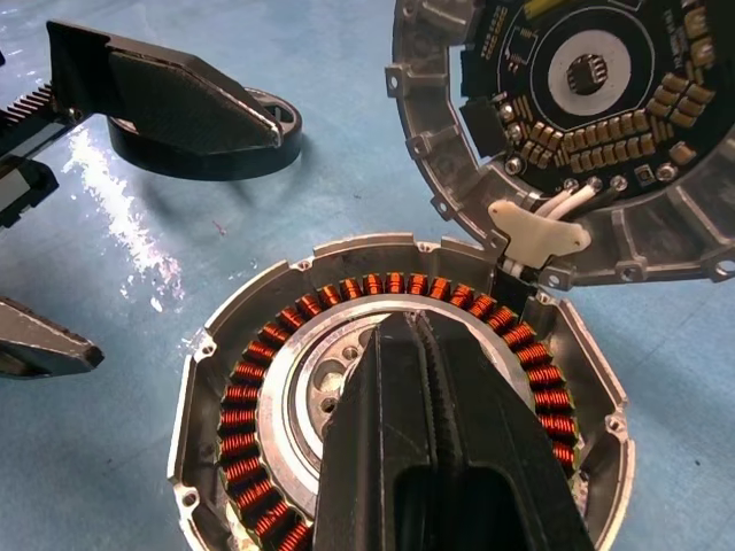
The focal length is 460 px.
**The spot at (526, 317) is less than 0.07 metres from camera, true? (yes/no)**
No.

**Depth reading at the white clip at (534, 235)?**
0.112 metres.

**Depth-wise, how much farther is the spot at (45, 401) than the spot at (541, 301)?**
0.030 metres.

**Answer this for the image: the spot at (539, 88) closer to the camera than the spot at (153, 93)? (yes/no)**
Yes.

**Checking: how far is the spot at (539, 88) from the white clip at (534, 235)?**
0.034 metres.

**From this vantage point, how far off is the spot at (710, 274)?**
0.090 metres.

